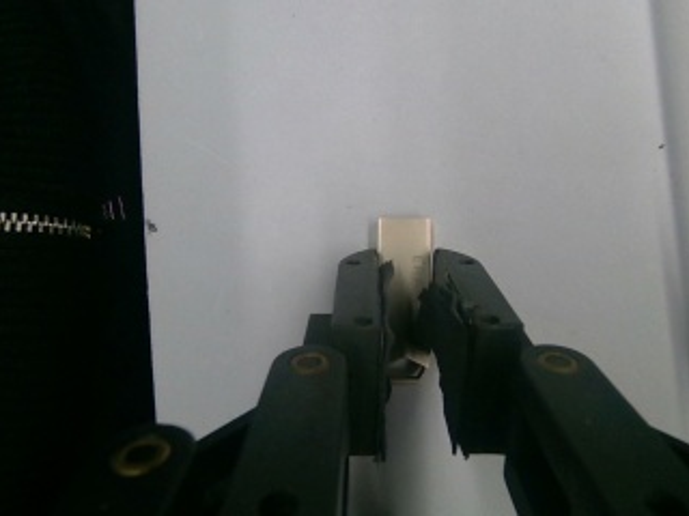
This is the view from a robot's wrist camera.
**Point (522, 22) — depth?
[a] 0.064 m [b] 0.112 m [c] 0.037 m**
[b] 0.112 m

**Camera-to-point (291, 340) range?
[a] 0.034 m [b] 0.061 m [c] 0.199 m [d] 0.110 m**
[d] 0.110 m

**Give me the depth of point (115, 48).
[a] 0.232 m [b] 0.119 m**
[b] 0.119 m

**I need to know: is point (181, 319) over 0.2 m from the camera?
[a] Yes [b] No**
[b] No

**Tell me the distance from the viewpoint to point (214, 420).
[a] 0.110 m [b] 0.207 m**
[a] 0.110 m

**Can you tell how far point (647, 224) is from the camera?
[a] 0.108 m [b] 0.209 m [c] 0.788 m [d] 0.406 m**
[a] 0.108 m

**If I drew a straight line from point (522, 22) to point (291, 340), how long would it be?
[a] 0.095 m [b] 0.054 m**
[a] 0.095 m

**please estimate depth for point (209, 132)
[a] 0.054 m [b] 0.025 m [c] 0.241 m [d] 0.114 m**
[d] 0.114 m

